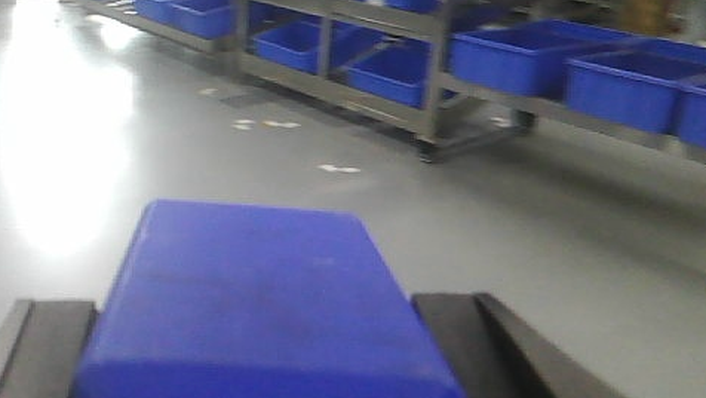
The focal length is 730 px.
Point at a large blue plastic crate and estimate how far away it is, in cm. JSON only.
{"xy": [264, 382], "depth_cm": 8.1}
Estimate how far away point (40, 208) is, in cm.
249.8
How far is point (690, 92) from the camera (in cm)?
207.0
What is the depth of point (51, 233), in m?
2.334
